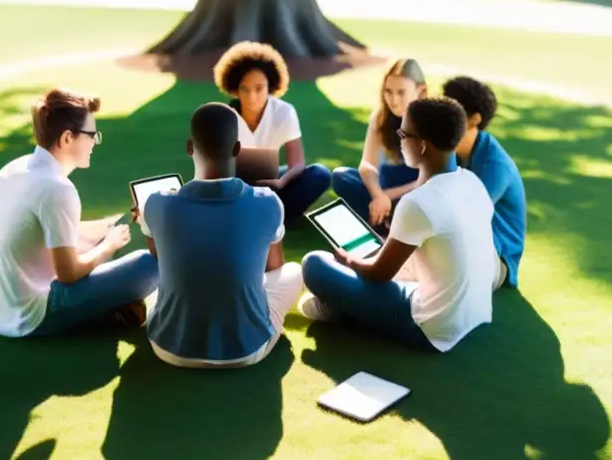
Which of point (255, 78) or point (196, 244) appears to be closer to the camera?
point (196, 244)

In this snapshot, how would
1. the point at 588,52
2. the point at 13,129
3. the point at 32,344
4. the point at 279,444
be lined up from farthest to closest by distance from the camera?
the point at 588,52
the point at 13,129
the point at 32,344
the point at 279,444

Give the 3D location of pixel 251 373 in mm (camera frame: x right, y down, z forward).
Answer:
(-253, 667, 4906)

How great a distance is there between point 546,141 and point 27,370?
22.0 ft

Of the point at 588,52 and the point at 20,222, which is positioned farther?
the point at 588,52

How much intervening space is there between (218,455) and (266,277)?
3.81 feet

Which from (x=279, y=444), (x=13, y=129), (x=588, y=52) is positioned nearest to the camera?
(x=279, y=444)

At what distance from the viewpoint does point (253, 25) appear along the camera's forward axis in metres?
15.3

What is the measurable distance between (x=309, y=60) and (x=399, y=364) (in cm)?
1051

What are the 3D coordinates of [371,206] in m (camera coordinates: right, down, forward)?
(0.40, -0.15, 6.45)

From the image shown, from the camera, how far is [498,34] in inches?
785

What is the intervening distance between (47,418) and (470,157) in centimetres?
259

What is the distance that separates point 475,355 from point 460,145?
3.93 feet

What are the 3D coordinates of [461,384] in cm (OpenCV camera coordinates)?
(71, 70, 481)

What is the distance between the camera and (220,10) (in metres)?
15.6

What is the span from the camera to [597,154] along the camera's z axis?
9.76 metres

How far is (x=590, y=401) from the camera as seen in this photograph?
15.3ft

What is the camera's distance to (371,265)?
4990 millimetres

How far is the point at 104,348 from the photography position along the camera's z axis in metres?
5.22

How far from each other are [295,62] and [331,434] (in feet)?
36.2

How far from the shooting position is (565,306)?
583 cm

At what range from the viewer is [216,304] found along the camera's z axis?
4.65 m

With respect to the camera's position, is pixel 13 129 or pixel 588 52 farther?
pixel 588 52
